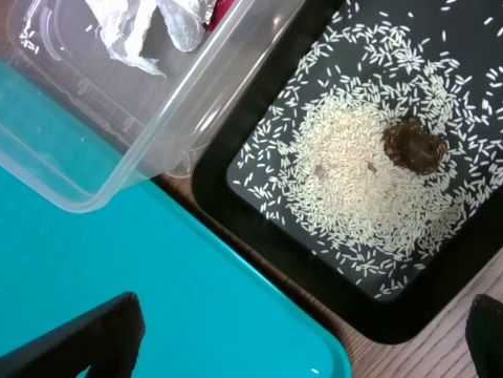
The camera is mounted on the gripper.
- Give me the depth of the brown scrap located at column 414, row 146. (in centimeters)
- 24.1cm
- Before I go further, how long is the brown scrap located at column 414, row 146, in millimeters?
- 45mm
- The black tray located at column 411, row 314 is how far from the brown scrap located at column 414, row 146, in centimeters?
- 12.6cm
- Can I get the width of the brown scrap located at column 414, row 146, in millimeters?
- 30mm
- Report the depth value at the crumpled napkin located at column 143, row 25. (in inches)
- 8.9in
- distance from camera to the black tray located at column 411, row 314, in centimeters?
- 25.6cm
